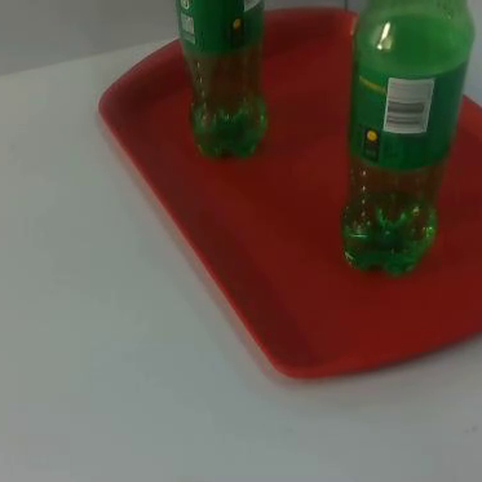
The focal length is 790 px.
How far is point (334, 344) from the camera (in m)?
0.500
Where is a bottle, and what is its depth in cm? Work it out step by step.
Pixel: (414, 44)
Endpoints: (349, 132), (452, 139)
Size in pixels = √((452 − 349)² + (139 − 132)²) = 103 px
Actual size ≈ 5.8 cm
Distance = focal length × actual size ÷ size in pixels = 790 × 5.8 ÷ 103 = 44.5 cm
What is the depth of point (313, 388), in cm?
48.4
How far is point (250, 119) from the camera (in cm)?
60.6
